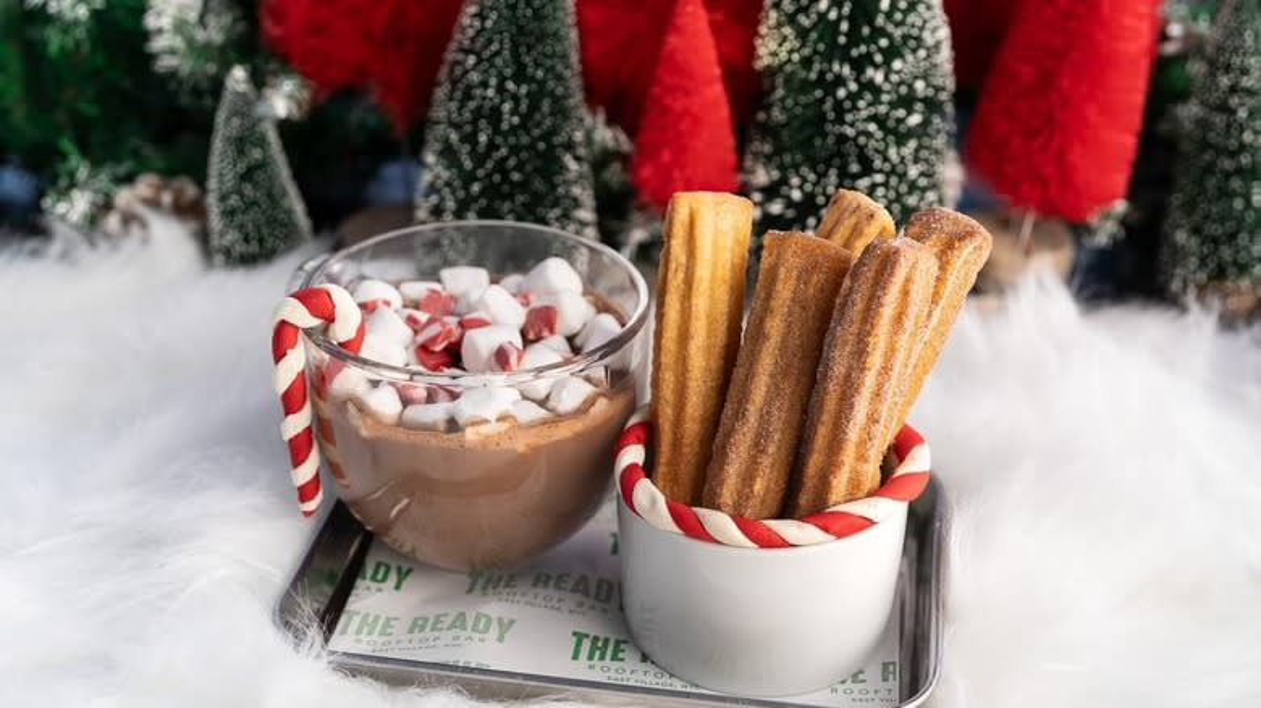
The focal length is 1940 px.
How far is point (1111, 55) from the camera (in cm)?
78.2
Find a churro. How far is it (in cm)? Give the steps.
Position in the image: (697, 332)
Endpoints: (678, 500), (713, 193)
Size in the image = √((713 − 678)² + (500 − 193)²) = 309 px
Real size ≈ 9.7 cm
Distance from the camera = focal length × real size / size in the image = 1940 × 9.7 / 309 = 60.9 cm
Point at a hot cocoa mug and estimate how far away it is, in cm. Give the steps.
Position in the image: (480, 461)
Endpoints: (419, 558), (545, 228)
Size in the image = √((545 − 419)² + (558 − 228)²) = 353 px
Real size ≈ 11.5 cm
Distance from the camera = focal length × real size / size in the image = 1940 × 11.5 / 353 = 63.2 cm
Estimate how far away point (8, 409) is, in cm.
74.3
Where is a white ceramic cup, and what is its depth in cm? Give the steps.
Position in the image: (757, 605)
Endpoints: (624, 605), (889, 608)
Size in the image = √((889 − 624)² + (608 − 605)²) = 265 px
Real size ≈ 8.2 cm
Distance from the camera = focal length × real size / size in the image = 1940 × 8.2 / 265 = 60.0 cm
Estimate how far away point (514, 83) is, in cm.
79.6
